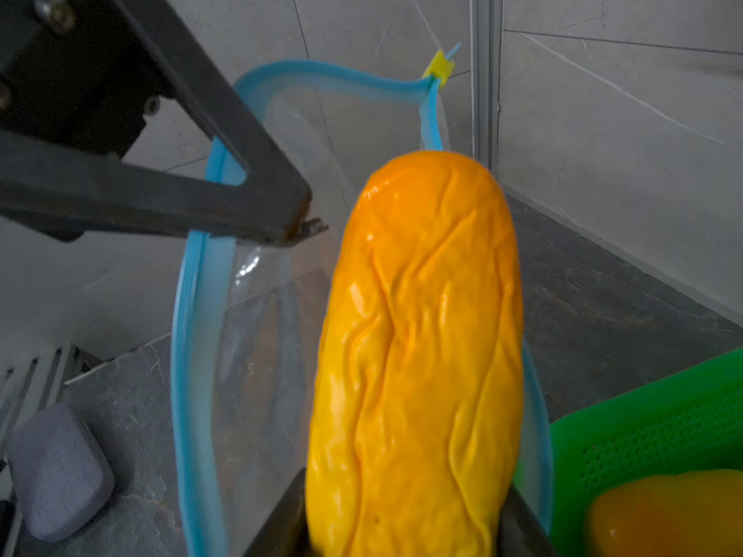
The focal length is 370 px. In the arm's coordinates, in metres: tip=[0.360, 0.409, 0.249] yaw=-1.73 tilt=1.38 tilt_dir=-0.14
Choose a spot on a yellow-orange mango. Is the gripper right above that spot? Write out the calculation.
Yellow-orange mango: pixel (418, 371)
Spot straight below the gripper: (410, 483)
Gap right in the picture: about 0.006 m
Gap up in the picture: about 0.000 m
Picture right, in the arm's axes = (cos(yaw), sin(yaw)) = (cos(-1.73), sin(-1.73)) = (-0.159, -0.987)
Picture up, in the arm's axes = (-sin(yaw), cos(yaw)) = (0.987, -0.159)
Move = gap right * picture right + gap up * picture up = 0.006 * (-0.159, -0.987) + 0.000 * (0.987, -0.159) = (-0.001, -0.006) m
Goal = tip + move = (0.360, 0.409) + (-0.001, -0.006) = (0.359, 0.403) m
Distance to move = sqrt((-0.001)^2 + (-0.006)^2) = 0.006 m
Lined up (within 0.02 m)? 0.006 < 0.02, so yes
